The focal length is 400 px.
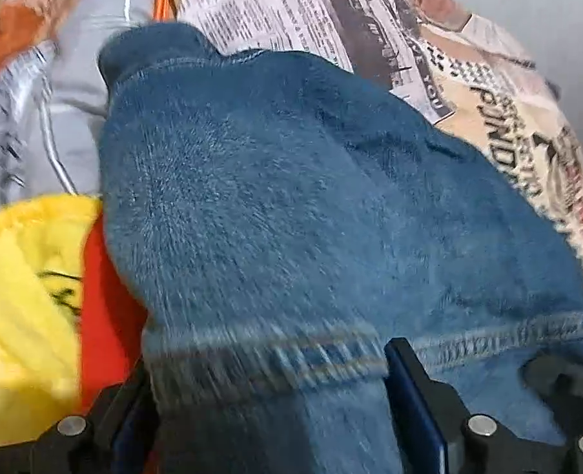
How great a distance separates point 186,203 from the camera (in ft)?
0.337

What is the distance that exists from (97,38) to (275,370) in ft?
0.986

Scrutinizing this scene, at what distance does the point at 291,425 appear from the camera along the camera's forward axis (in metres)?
0.072

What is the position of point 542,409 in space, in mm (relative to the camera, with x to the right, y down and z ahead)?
(111, 74, 137)

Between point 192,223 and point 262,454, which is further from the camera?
point 192,223

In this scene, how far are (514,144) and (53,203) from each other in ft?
1.556

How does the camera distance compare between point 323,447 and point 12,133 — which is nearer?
point 323,447

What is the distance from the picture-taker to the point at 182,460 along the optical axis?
0.243 feet

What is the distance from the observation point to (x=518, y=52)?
0.532m

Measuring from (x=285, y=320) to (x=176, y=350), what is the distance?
0.024 m

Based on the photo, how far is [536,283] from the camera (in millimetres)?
156

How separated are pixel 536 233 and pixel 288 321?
154 millimetres

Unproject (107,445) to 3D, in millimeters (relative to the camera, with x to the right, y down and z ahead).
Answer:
(-36, 41, 64)

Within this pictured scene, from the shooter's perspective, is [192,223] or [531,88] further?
[531,88]

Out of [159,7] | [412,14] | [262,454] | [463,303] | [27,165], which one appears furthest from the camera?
[412,14]

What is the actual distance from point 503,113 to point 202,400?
1.638 feet

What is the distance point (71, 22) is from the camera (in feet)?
0.846

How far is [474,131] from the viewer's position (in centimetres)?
41.3

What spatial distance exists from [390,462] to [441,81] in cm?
45.5

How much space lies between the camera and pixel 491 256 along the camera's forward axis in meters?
0.156

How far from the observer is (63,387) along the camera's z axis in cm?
16.4

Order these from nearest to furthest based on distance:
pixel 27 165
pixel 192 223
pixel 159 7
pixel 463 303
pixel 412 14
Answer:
pixel 192 223, pixel 463 303, pixel 27 165, pixel 159 7, pixel 412 14

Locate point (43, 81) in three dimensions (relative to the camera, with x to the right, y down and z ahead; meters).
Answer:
(-0.191, -0.123, 0.249)
